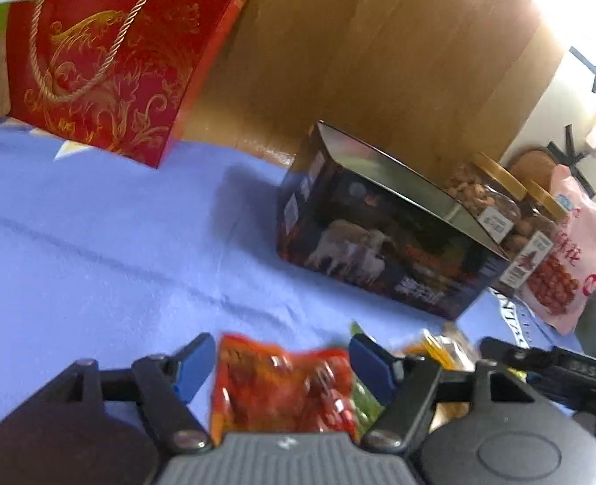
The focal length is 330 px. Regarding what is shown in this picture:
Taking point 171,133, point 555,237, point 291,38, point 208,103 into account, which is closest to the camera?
point 171,133

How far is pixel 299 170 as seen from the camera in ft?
0.912

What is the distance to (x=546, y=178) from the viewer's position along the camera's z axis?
423 millimetres

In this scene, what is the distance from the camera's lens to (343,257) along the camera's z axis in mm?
242

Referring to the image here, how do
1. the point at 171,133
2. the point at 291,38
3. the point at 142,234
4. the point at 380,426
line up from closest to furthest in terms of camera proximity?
the point at 380,426 → the point at 142,234 → the point at 171,133 → the point at 291,38

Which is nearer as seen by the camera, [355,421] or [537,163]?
[355,421]

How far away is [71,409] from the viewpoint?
56 millimetres

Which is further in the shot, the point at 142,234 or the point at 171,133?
the point at 171,133

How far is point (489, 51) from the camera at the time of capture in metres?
0.317

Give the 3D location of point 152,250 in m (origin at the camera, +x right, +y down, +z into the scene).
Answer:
(-0.085, 0.004, 0.179)

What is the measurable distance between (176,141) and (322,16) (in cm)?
21.0

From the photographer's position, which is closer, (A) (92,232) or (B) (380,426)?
(B) (380,426)

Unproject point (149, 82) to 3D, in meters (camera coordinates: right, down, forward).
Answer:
(-0.113, -0.126, 0.213)

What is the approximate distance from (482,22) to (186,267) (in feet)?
1.406

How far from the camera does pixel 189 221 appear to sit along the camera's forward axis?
8.51 inches

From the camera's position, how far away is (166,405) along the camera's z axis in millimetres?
67

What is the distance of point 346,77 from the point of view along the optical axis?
1.140 feet

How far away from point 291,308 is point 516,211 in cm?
34.8

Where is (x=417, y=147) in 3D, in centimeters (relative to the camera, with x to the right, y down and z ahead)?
(16.1, -13.0, 41.1)

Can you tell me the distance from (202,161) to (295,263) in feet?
0.463

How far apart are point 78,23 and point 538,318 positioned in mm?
701

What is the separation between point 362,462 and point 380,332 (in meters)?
0.182

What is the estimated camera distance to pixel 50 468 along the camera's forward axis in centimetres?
3.7
